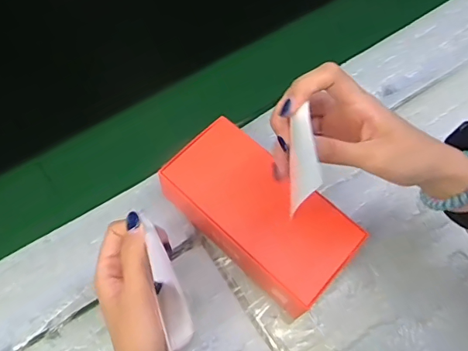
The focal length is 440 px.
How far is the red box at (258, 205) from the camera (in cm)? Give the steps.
Edge pixels: (187, 144), (334, 279)
Real size ≈ 19.5 cm
Size in pixels = √((334 − 187)² + (279 − 144)²) = 200 px
Distance = focal length × real size / size in pixels = 440 × 19.5 / 200 = 42.9 cm
